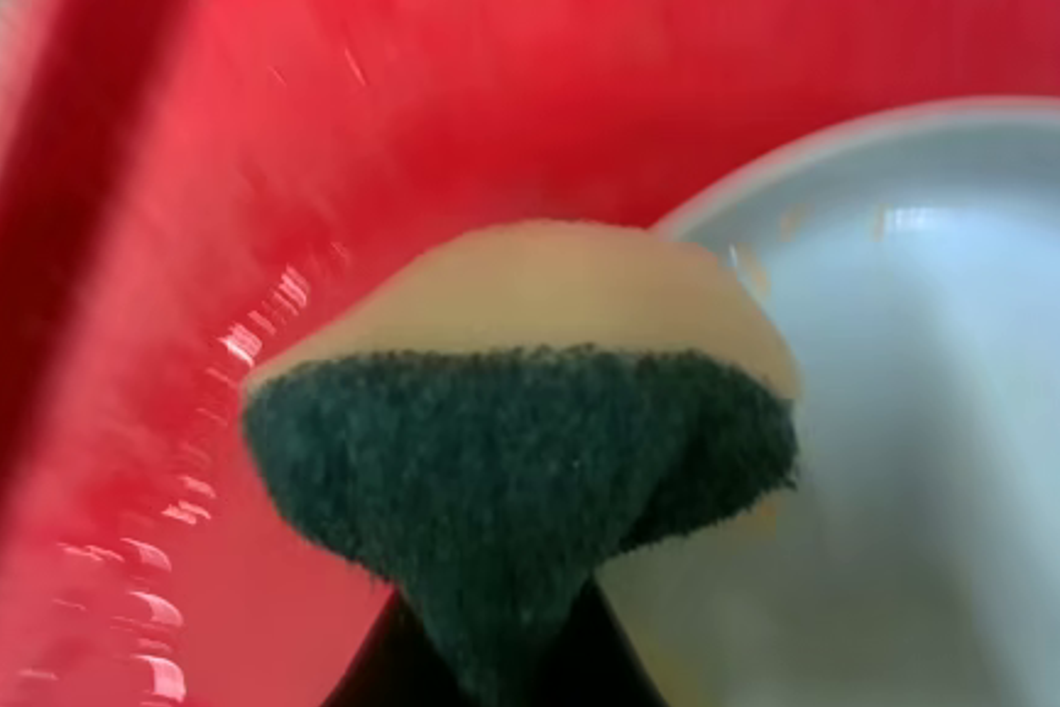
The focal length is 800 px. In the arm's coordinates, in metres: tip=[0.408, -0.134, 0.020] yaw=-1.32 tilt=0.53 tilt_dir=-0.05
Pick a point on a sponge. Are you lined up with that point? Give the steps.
Sponge: pixel (527, 421)
Where the gripper would land: (495, 574)
Offset right in the image ~ -0.003 m
Offset up in the image ~ 0.022 m
Image right, in the arm's axes = (cos(yaw), sin(yaw)) = (cos(-1.32), sin(-1.32)) = (0.248, -0.969)
Image up, in the arm's axes = (-sin(yaw), cos(yaw)) = (0.969, 0.248)
Move = offset right * image right + offset up * image up = -0.003 * (0.248, -0.969) + 0.022 * (0.969, 0.248) = (0.021, 0.008) m
New position = tip + move = (0.408, -0.134) + (0.021, 0.008) = (0.429, -0.126) m
Distance to move = sqrt(0.021**2 + 0.008**2) = 0.022 m
Lined up (within 0.02 m)? 0.022 >= 0.02, so no
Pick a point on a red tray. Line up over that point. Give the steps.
Red tray: pixel (363, 50)
Where the gripper would land: (495, 574)
Offset right in the image ~ -0.017 m
Offset up in the image ~ 0.070 m
Image right, in the arm's axes = (cos(yaw), sin(yaw)) = (cos(-1.32), sin(-1.32)) = (0.248, -0.969)
Image up, in the arm's axes = (-sin(yaw), cos(yaw)) = (0.969, 0.248)
Move = offset right * image right + offset up * image up = -0.017 * (0.248, -0.969) + 0.070 * (0.969, 0.248) = (0.064, 0.034) m
New position = tip + move = (0.408, -0.134) + (0.064, 0.034) = (0.472, -0.100) m
Distance to move = sqrt(0.064**2 + 0.034**2) = 0.072 m
Lined up before the move (within 0.02 m)? 0.072 >= 0.02, so no
